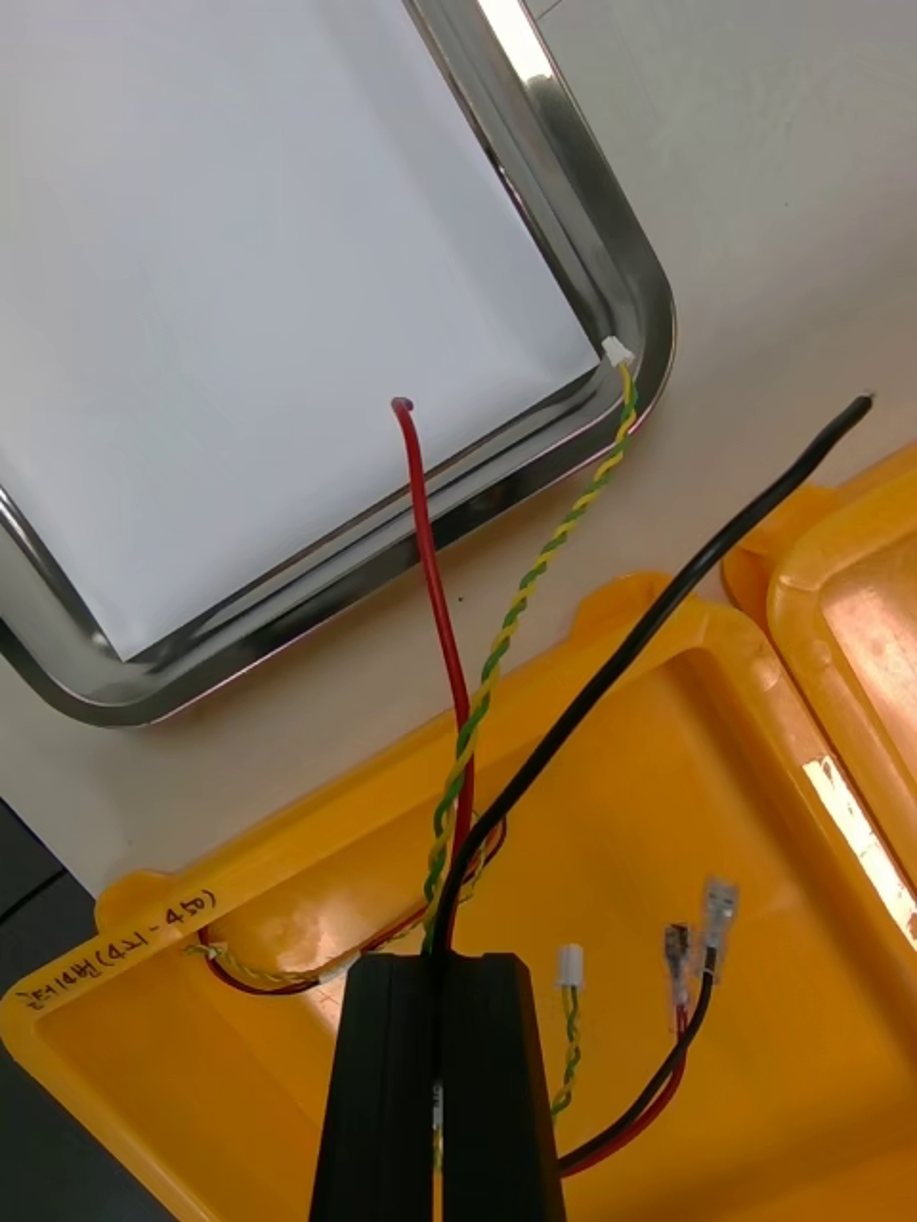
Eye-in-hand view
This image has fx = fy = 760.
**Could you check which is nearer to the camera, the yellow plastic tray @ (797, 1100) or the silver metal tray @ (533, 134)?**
The silver metal tray

